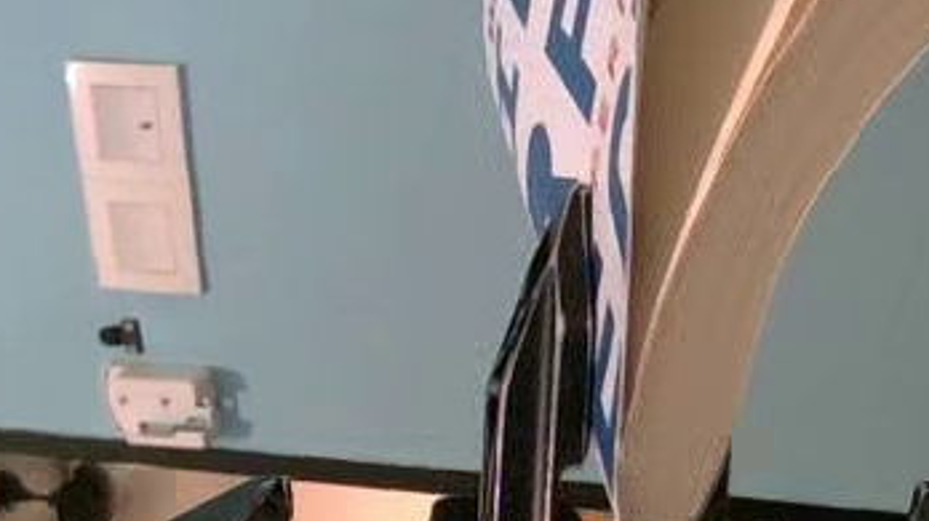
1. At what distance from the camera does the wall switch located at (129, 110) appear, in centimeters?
Close to 74.1 cm.
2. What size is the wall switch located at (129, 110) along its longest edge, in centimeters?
It's 15.7 cm long.
